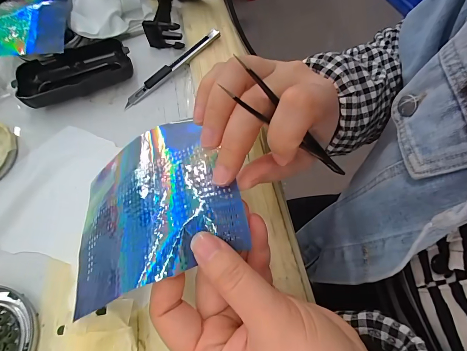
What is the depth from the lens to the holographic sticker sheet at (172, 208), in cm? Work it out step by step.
Edge pixels: (74, 305), (250, 233)
Actual size parallel to the image plane ≈ 12.2 cm
Size in pixels = √((250 − 74)² + (305 − 233)²) = 190 px
Focal length ≈ 270 px
Distance = focal length × actual size / size in pixels = 270 × 12.2 / 190 = 17.3 cm
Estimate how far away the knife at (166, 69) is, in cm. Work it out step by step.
Edge pixels: (125, 106), (218, 30)
Actual size parallel to the image plane ≈ 13.1 cm
Size in pixels = √((218 − 125)² + (106 − 30)²) = 120 px
Distance = focal length × actual size / size in pixels = 270 × 13.1 / 120 = 29.5 cm
